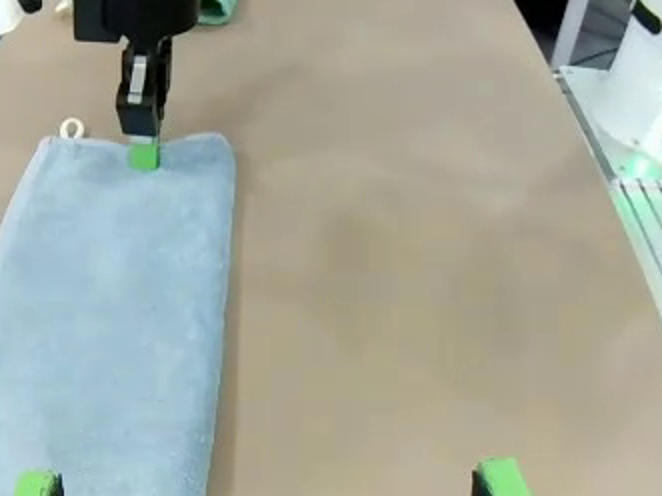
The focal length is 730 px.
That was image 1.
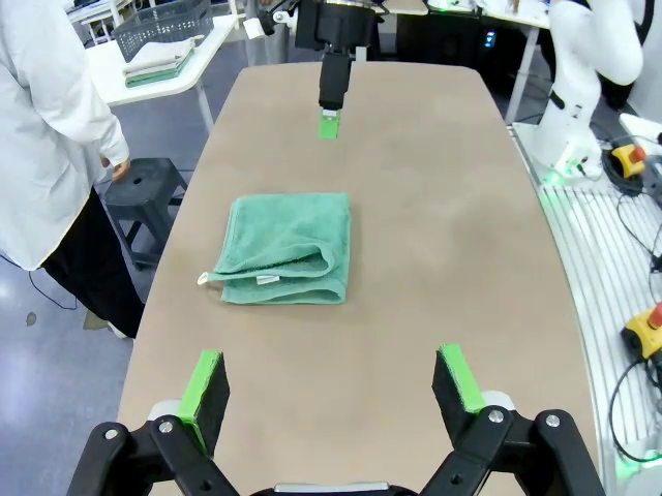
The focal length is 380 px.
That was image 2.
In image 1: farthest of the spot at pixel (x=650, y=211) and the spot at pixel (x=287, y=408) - The spot at pixel (x=650, y=211)
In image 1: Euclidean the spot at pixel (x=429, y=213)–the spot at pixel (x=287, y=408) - 21 centimetres
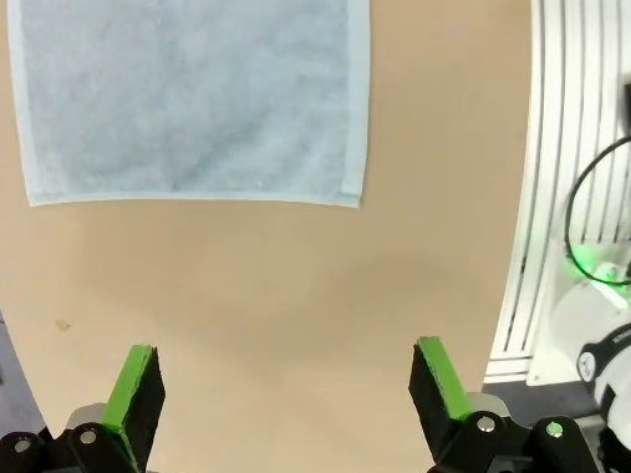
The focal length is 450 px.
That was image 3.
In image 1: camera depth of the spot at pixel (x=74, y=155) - 59 centimetres
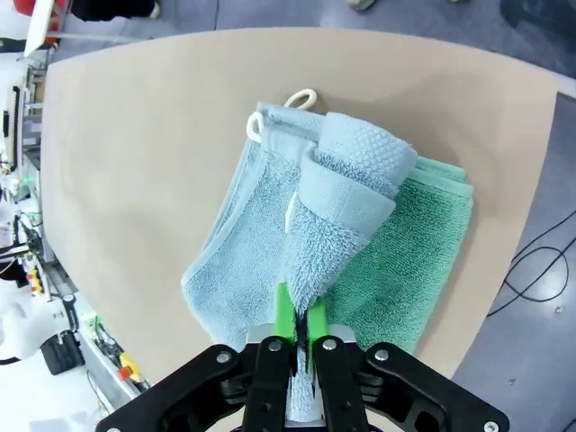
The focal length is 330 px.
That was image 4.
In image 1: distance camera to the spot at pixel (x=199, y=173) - 58 centimetres
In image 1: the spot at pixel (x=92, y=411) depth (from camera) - 43 centimetres
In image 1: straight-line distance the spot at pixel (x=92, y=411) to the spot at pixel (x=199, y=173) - 23 centimetres
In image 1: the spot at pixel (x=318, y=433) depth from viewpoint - 44 centimetres
